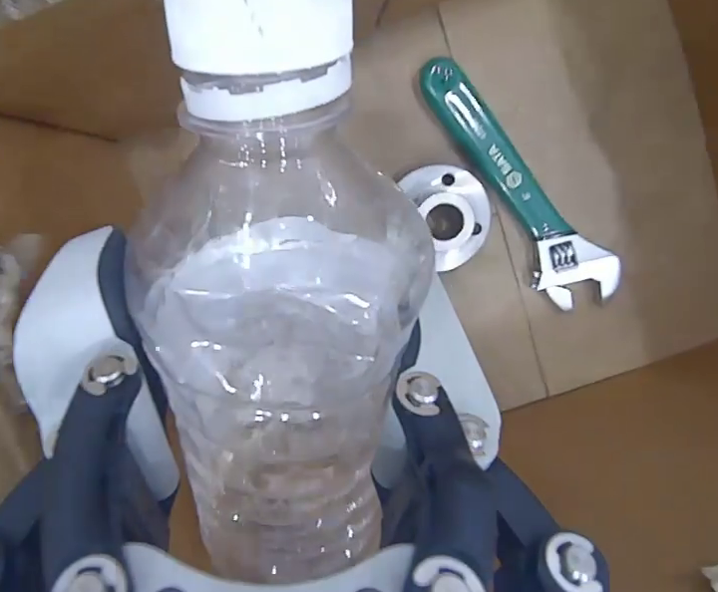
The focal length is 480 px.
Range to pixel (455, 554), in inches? About 2.7 inches.
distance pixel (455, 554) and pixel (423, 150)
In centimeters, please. About 22.6 centimeters.
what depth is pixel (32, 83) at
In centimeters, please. About 13.7 centimeters.
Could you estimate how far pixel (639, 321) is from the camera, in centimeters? About 29.4 centimeters.
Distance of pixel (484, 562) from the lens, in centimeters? About 7.0 centimeters.
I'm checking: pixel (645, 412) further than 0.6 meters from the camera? No.
